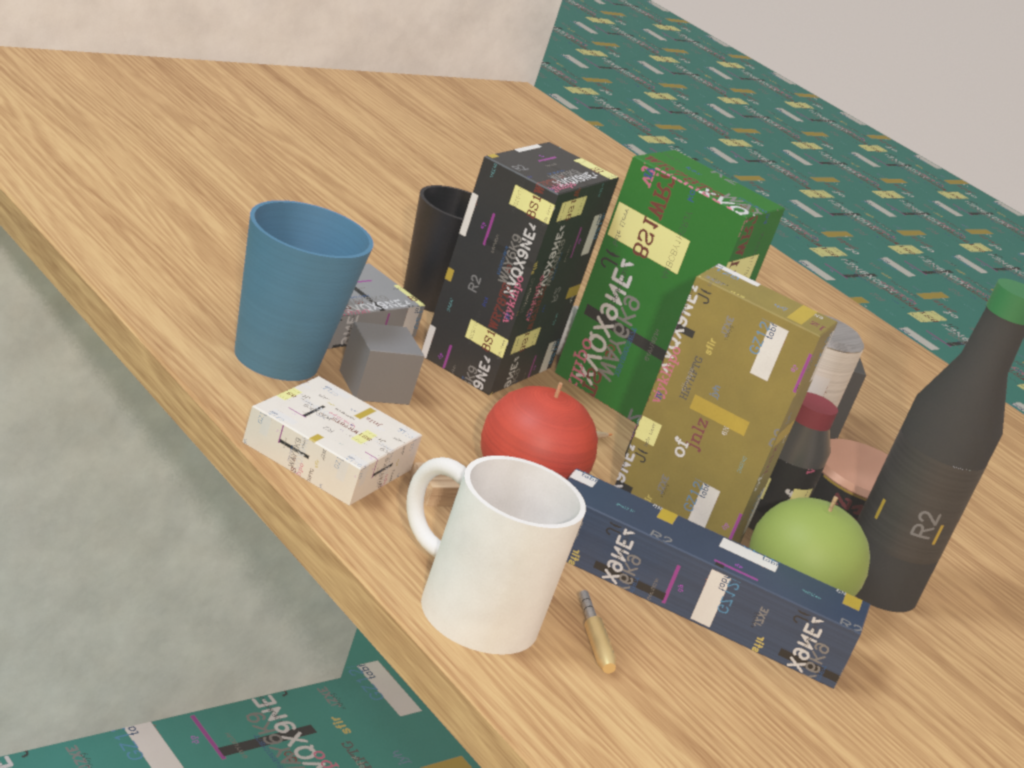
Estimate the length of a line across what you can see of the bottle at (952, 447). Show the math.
True size ≈ 5.8 cm
Edge pixels: (903, 423), (986, 464)
Apparent size = √((986 - 903)² + (464 - 423)²) = 93 px
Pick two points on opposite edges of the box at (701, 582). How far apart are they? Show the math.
True size ≈ 5.6 cm
Edge pixels: (685, 618), (723, 536)
Apparent size = √((723 - 685)² + (618 - 536)²) = 90 px
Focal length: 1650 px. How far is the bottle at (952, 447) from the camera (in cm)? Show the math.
Distance = focal length × true size / apparent size = 1650 × 5.8 / 93 = 102.9 cm
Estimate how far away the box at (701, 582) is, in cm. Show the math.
Distance = focal length × true size / apparent size = 1650 × 5.6 / 90 = 102.7 cm
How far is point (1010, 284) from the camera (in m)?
1.036
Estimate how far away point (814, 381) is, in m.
1.142
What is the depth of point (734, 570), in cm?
100.0
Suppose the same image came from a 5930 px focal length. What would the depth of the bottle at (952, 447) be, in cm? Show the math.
Distance = focal length × true size / apparent size = 5930 × 5.8 / 93 = 369.8 cm
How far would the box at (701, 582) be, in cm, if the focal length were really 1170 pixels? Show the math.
Distance = focal length × true size / apparent size = 1170 × 5.6 / 90 = 72.8 cm
